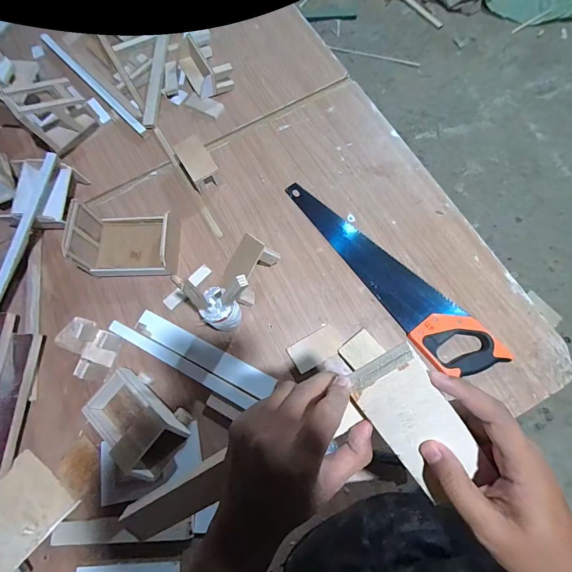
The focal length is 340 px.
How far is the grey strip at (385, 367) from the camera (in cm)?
26.1
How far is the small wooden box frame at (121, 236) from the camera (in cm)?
67.1
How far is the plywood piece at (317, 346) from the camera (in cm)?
64.4
